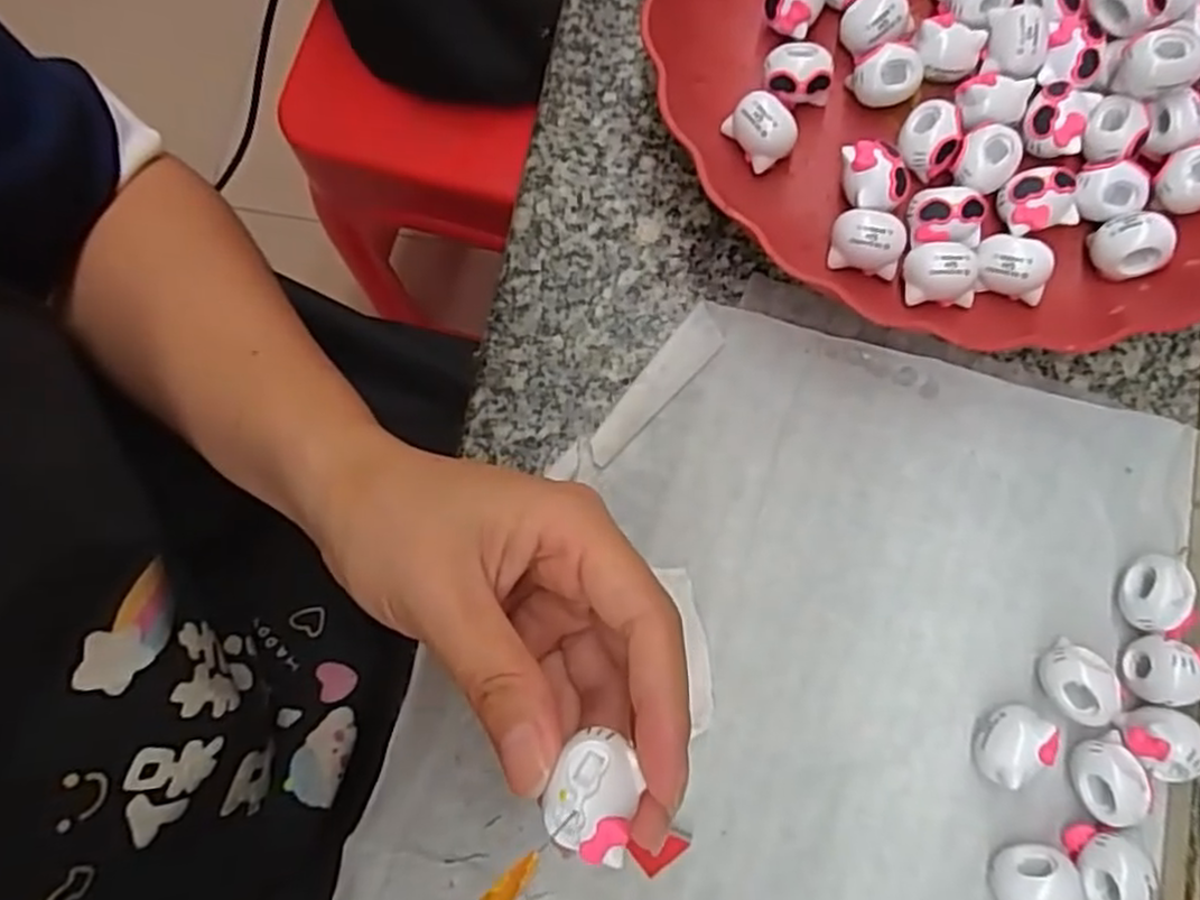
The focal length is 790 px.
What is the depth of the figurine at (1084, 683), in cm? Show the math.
Opposite edges: (1045, 649), (1116, 720)
True span ≈ 3.3 cm
Apparent span = √((1116 - 1045)² + (720 - 649)²) = 100 px
Distance = focal length · true span / apparent span = 790 · 3.3 / 100 = 26.1 cm
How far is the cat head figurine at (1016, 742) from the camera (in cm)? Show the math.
Opposite edges: (971, 747), (1061, 747)
True span ≈ 2.9 cm
Apparent span = 1061 - 971 = 90 px
Distance = focal length · true span / apparent span = 790 · 2.9 / 90 = 25.5 cm
